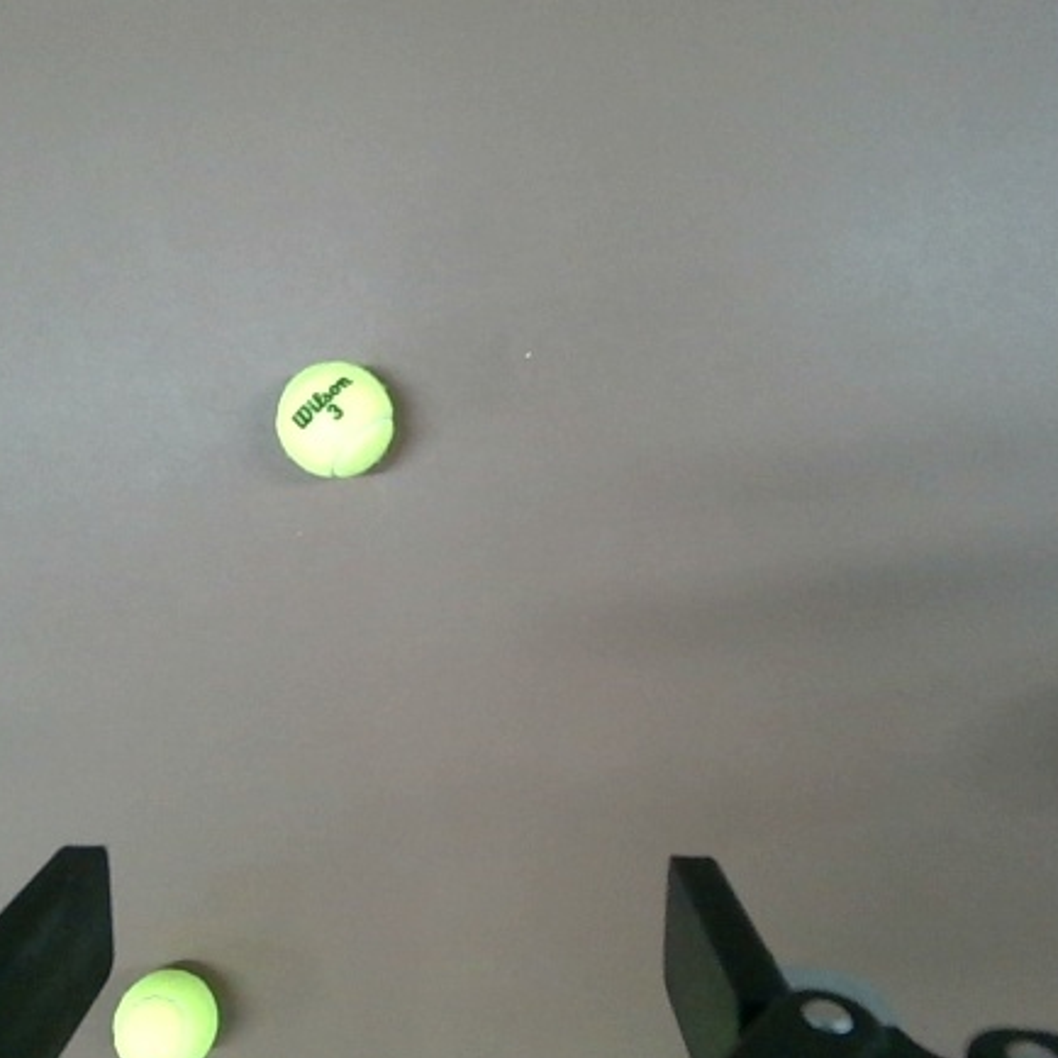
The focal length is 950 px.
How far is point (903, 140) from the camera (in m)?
0.56
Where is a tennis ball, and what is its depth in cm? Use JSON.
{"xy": [335, 405], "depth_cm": 53.6}
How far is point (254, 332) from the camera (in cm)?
59.2
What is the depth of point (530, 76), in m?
0.56
